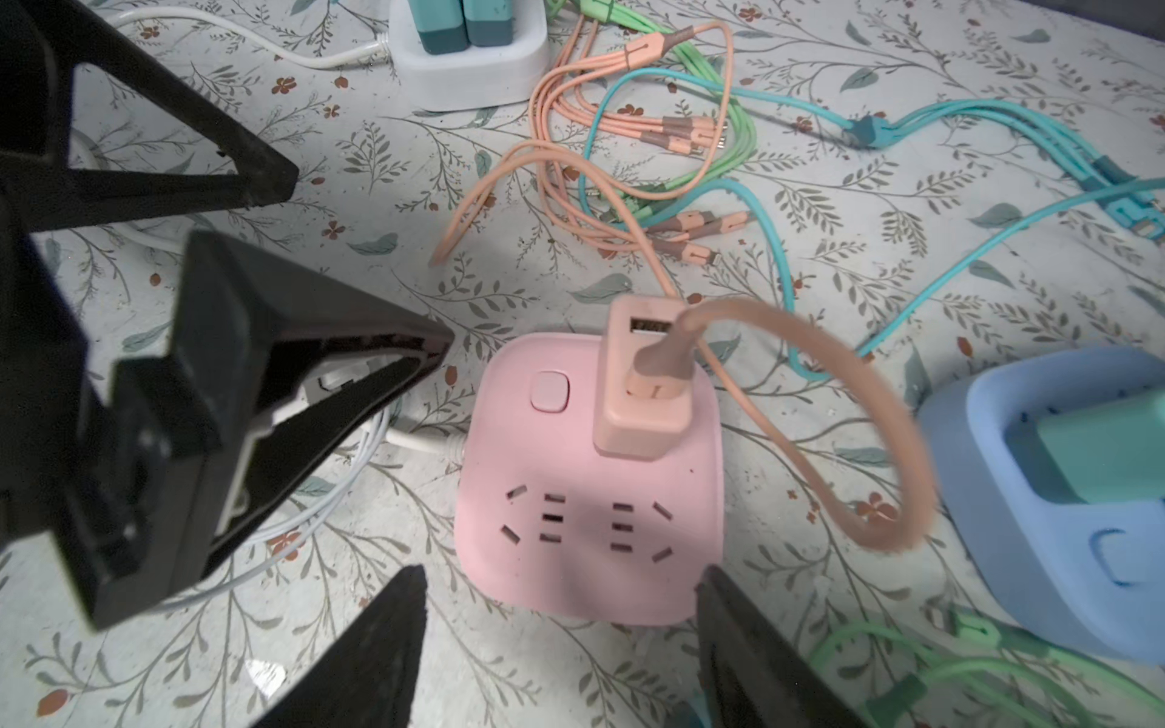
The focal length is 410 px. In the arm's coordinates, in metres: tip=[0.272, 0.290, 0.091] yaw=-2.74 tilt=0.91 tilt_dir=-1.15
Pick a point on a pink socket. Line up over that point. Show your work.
Pink socket: pixel (568, 586)
Where the gripper would land: (559, 579)
Gap right in the picture ≈ 0.002 m
Gap up in the picture ≈ -0.002 m
Picture right, in the arm's axes = (cos(yaw), sin(yaw)) = (cos(-2.74), sin(-2.74)) = (-0.920, -0.391)
Picture up, in the arm's axes = (-sin(yaw), cos(yaw)) = (0.391, -0.920)
Move = gap right × picture right + gap up × picture up = 0.002 × (-0.920, -0.391) + (-0.002) × (0.391, -0.920) = (-0.003, 0.001) m
Target = tip + move = (0.272, 0.290) + (-0.003, 0.001) = (0.269, 0.291) m
Distance to move = √((-0.003)² + 0.001²) = 0.003 m
Lined up to begin with (within 0.02 m)? 0.003 < 0.02, so yes
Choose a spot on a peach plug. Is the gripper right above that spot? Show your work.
Peach plug: pixel (641, 404)
Where the gripper would land: (559, 579)
Gap right in the picture ≈ 0.023 m
Gap up in the picture ≈ 0.042 m
Picture right, in the arm's axes = (cos(yaw), sin(yaw)) = (cos(-2.74), sin(-2.74)) = (-0.920, -0.391)
Picture up, in the arm's axes = (-sin(yaw), cos(yaw)) = (0.391, -0.920)
Move = gap right × picture right + gap up × picture up = 0.023 × (-0.920, -0.391) + 0.042 × (0.391, -0.920) = (-0.005, -0.048) m
Target = tip + move = (0.272, 0.290) + (-0.005, -0.048) = (0.267, 0.242) m
Distance to move = √((-0.005)² + (-0.048)²) = 0.048 m
Lined up (within 0.02 m)? 0.048 ≥ 0.02, so no
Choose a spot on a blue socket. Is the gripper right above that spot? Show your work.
Blue socket: pixel (1021, 568)
Where the gripper would land: (559, 579)
Gap right in the picture ≈ 0.166 m
Gap up in the picture ≈ 0.002 m
Picture right, in the arm's axes = (cos(yaw), sin(yaw)) = (cos(-2.74), sin(-2.74)) = (-0.920, -0.391)
Picture up, in the arm's axes = (-sin(yaw), cos(yaw)) = (0.391, -0.920)
Move = gap right × picture right + gap up × picture up = 0.166 × (-0.920, -0.391) + 0.002 × (0.391, -0.920) = (-0.152, -0.067) m
Target = tip + move = (0.272, 0.290) + (-0.152, -0.067) = (0.120, 0.223) m
Distance to move = √((-0.152)² + (-0.067)²) = 0.166 m
Lined up (within 0.02 m)? 0.166 ≥ 0.02, so no
